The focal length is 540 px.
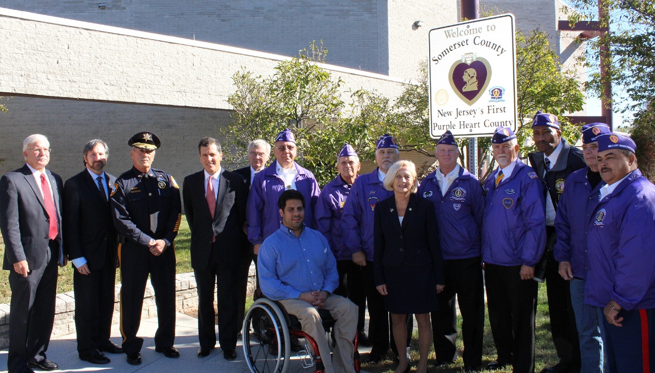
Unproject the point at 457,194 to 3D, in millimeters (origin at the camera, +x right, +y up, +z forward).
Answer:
(1058, -67, 4395)

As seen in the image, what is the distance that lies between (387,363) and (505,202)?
1740mm

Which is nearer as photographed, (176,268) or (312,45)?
(176,268)

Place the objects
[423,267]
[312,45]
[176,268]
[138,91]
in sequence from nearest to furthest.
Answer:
[423,267] < [176,268] < [312,45] < [138,91]

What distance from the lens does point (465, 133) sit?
14.6 feet

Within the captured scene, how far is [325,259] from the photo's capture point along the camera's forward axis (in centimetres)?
449

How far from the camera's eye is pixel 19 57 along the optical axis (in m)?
10.3

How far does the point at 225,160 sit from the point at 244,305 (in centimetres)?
528

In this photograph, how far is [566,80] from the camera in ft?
36.6

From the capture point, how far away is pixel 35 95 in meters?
10.7

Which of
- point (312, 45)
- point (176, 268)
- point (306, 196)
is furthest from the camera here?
point (312, 45)

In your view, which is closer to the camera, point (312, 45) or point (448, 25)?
point (448, 25)

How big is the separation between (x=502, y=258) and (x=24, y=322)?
3815mm

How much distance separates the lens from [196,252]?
191 inches

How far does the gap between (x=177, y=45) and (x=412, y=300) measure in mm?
10244

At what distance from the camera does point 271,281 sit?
167 inches

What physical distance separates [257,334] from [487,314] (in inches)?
112

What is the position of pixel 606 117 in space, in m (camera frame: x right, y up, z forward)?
(13.23, 3.29, 25.70)

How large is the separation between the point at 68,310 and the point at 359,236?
3.06 metres

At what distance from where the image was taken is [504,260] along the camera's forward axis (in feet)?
13.5

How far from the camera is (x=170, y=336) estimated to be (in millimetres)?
4926

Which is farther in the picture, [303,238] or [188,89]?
[188,89]

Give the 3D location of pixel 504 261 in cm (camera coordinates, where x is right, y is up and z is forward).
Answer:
(135, -57, 411)
